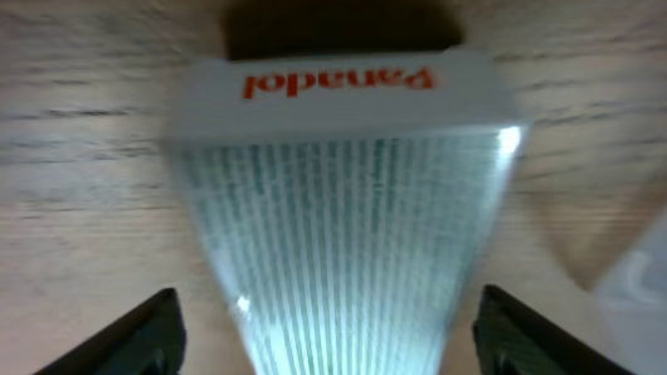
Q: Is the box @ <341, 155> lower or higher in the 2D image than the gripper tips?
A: higher
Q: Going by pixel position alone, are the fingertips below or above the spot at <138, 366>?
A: above
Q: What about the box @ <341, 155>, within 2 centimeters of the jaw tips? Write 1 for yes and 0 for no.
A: 0
